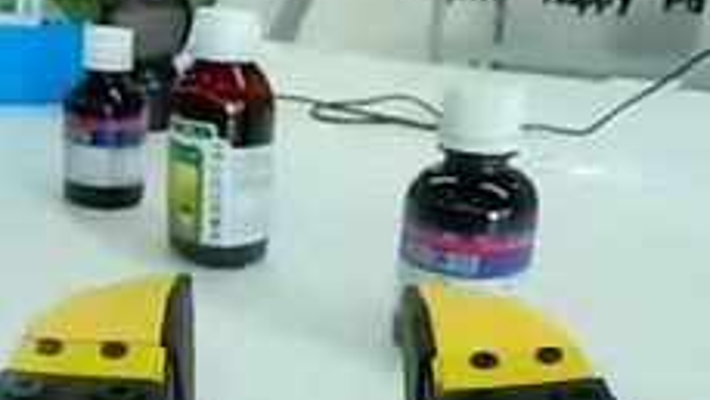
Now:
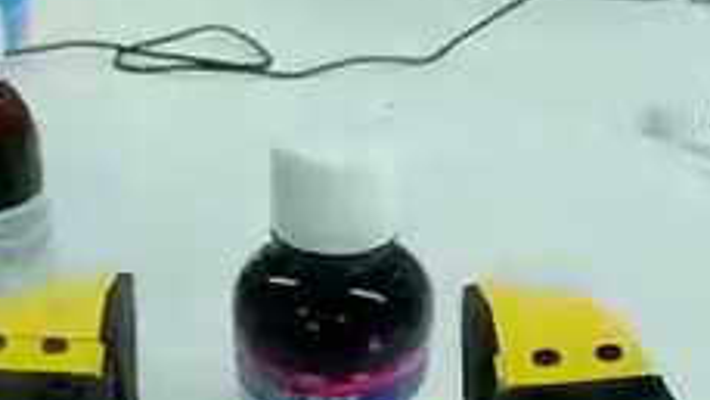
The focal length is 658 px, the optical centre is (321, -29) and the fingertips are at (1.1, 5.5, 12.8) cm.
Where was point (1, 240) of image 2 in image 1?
[241, 170]
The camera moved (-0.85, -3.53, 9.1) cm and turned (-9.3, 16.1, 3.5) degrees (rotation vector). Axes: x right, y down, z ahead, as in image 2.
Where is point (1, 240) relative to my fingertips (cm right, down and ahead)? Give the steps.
Match in image 1: (241, 170)
Lens distortion: too large to triangulate
Depth by eye ~ 17.0 cm
Right of the camera ~ -9.7 cm
Down from the camera ~ 8.1 cm
From the fingertips = (right, down, depth) - fingertips = (-9.7, 8.1, 17.0) - (1.1, 5.5, 12.8) = (-10.8, 2.6, 4.2) cm
Between the fingers? no
